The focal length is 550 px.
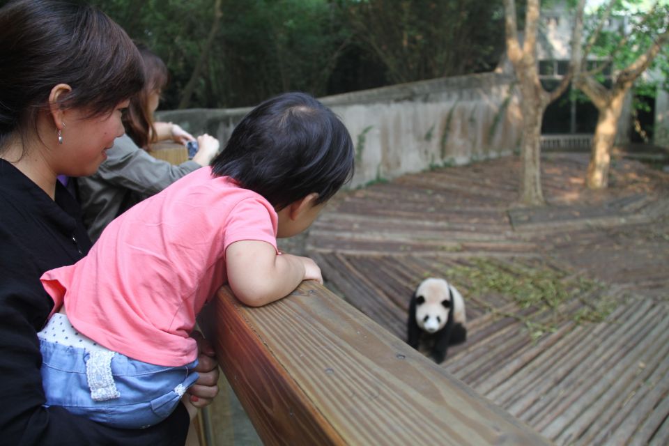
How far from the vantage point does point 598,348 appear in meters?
3.28

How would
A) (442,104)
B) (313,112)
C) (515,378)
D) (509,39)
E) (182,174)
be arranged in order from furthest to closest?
(442,104) → (509,39) → (515,378) → (182,174) → (313,112)

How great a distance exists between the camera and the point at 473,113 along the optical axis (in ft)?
31.0

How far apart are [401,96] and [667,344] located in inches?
227

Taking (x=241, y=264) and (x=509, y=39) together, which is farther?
(x=509, y=39)

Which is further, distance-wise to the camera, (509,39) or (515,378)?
(509,39)

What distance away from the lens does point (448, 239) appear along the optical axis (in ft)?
17.8

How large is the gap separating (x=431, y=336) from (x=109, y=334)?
10.8 feet

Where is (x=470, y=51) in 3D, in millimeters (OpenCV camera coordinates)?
(2585, -3276, 10406)

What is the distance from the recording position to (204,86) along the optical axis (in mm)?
9078

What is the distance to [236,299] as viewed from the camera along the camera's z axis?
0.86 m

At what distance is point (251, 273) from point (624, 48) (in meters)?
7.60

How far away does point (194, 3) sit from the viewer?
7.12m

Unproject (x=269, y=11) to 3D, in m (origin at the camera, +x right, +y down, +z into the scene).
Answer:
(-0.94, -3.04, 7.85)

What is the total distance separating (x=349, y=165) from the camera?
3.37 ft

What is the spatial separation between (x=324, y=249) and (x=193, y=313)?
4296mm

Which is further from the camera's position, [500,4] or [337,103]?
[500,4]

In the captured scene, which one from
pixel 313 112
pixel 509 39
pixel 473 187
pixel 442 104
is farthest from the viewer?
pixel 442 104

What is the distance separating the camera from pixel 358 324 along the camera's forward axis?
722 mm

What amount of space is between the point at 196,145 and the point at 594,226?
4867mm

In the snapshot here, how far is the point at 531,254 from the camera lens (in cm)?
498

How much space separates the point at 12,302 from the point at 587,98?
9.77m

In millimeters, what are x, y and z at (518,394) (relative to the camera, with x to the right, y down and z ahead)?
(982, 915, 2906)
